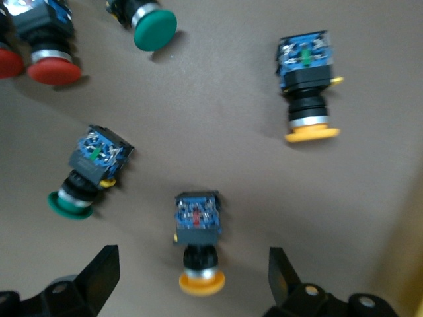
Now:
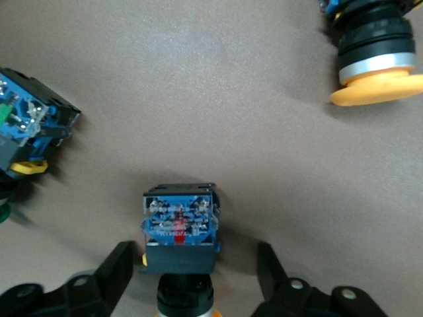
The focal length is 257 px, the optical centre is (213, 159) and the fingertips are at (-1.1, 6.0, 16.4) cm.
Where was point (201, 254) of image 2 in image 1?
[209, 233]
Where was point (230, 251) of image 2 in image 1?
[229, 234]
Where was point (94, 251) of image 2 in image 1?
[143, 234]
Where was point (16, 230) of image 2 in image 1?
[94, 222]
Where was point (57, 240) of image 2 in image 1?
[119, 228]
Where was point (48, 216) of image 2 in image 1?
[114, 213]
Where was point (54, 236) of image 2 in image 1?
[117, 225]
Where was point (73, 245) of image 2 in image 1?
[129, 231]
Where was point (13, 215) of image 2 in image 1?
[93, 213]
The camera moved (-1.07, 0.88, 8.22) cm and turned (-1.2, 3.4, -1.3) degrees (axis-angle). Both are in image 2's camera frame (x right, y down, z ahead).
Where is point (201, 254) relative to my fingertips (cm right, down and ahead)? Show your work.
In image 1: (209, 233)
Lens distortion: small
With the camera's turn undone = (209, 233) rotated by (1.2, -3.4, 1.3) degrees = (192, 227)
Disparity in y = 227 − 254 = -27 px
Pixels from centre = 227 − 159 = 68 px
Depth = (focal length × move down − pixels from centre × move ahead) ÷ disparity = (257 × 0.88 − 68 × 8.22) ÷ (-27) = (226.16 − 558.96) ÷ (-27) = -332.8 ÷ (-27) = 12.3 cm
Right of the camera = (x − centre x) × depth ÷ focal length = (201 − 213) × 12.3 ÷ 257 = -0.6 cm
Down from the camera = (y − centre y) × depth ÷ focal length = (254 − 159) × 12.3 ÷ 257 = 4.5 cm
Offset = (right, down, depth) − fingertips = (-0.6, 4.5, 12.3) − (-1.1, 6.0, 16.4) = (0.5, -1.5, -4.1) cm
Between the fingers? no
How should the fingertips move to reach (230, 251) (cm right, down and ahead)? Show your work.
In image 1: (229, 234)
Lens distortion: small
With the camera's turn undone = (229, 234) rotated by (1.2, -3.4, 1.3) degrees = (212, 228)
Disparity in y = 228 − 251 = -23 px
Pixels from centre = 228 − 159 = 69 px
Depth = (focal length × move down − pixels from centre × move ahead) ÷ disparity = (257 × 0.88 − 69 × 8.22) ÷ (-23) = (226.16 − 567.18) ÷ (-23) = -341.02 ÷ (-23) = 14.8 cm
Right of the camera = (x − centre x) × depth ÷ focal length = (230 − 213) × 14.8 ÷ 257 = 1.0 cm
Down from the camera = (y − centre y) × depth ÷ focal length = (251 − 159) × 14.8 ÷ 257 = 5.3 cm
Offset = (right, down, depth) − fingertips = (1.0, 5.3, 14.8) − (-1.1, 6.0, 16.4) = (2.1, -0.7, -1.6) cm
Between the fingers? maybe
